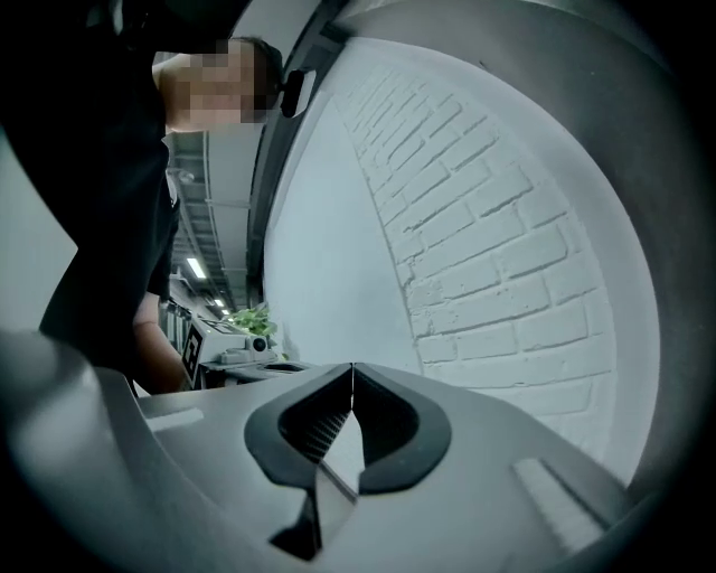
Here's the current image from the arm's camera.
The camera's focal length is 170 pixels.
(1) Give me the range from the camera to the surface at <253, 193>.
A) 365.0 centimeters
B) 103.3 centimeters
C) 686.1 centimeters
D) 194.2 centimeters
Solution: D)
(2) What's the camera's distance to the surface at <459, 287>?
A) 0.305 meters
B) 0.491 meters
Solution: A)
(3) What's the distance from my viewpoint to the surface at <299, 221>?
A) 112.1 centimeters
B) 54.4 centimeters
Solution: A)
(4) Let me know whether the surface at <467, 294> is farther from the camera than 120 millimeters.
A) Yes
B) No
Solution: A)
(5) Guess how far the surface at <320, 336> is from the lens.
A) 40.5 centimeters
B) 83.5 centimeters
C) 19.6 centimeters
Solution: B)
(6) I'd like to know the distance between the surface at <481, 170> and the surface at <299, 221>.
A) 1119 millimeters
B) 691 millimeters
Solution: A)
